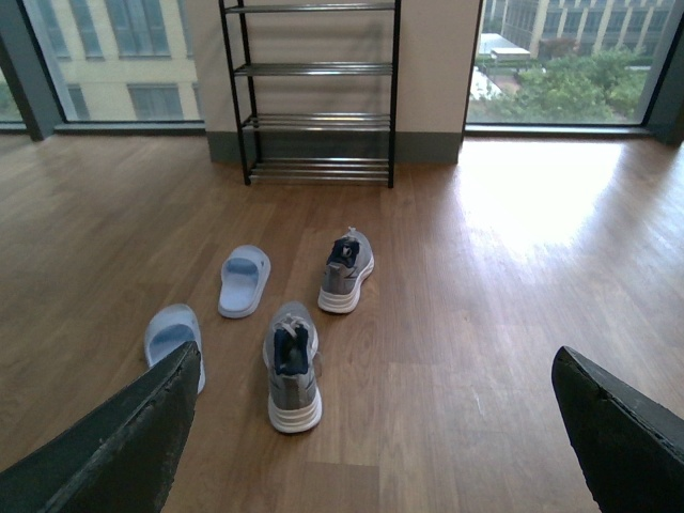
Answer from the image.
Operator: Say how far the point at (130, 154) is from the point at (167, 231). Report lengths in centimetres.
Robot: Roughly 81.0 centimetres.
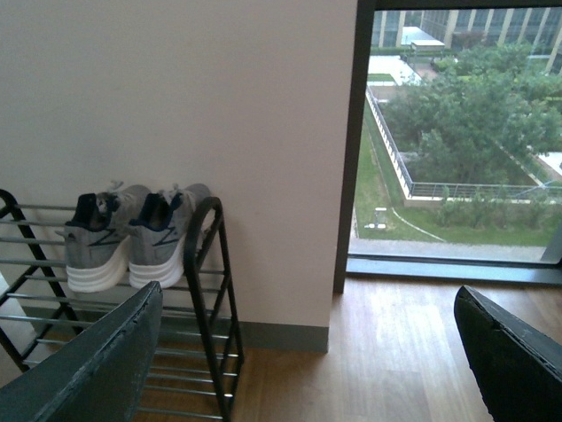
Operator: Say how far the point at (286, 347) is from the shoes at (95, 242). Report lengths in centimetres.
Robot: Roughly 59.2 centimetres.
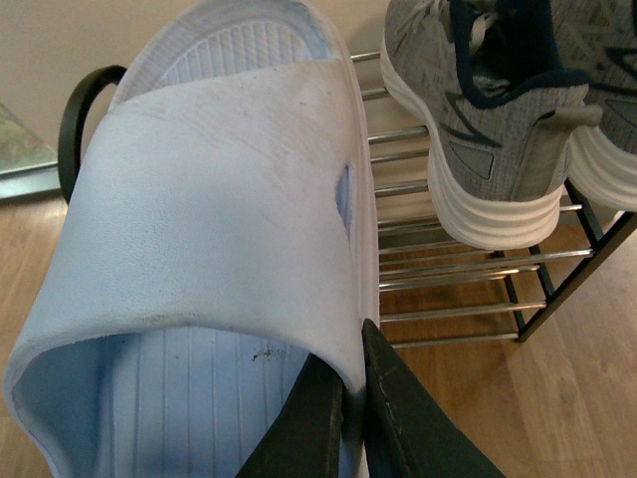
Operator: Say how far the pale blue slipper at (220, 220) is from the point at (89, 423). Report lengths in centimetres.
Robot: Roughly 8.2 centimetres.
